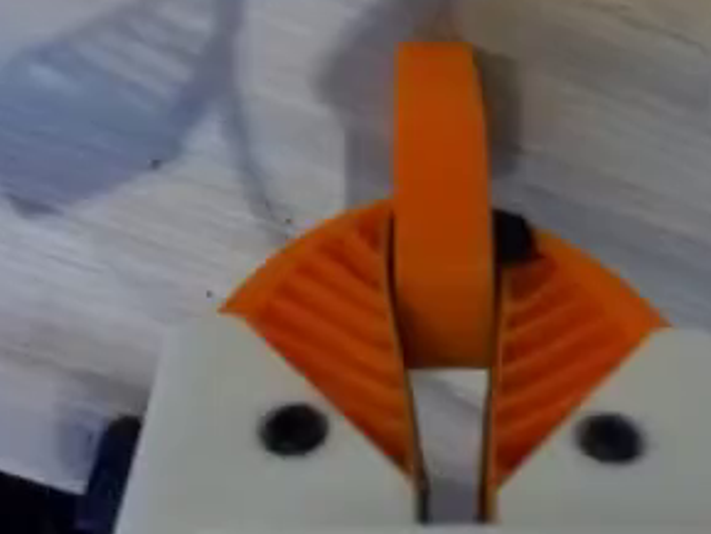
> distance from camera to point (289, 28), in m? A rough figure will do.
Around 0.24 meters.
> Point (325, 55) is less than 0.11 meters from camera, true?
No.
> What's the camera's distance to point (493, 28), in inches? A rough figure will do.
Around 9 inches.
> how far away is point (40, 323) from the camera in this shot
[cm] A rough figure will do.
Around 30 centimeters.
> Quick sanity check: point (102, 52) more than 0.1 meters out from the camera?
Yes.
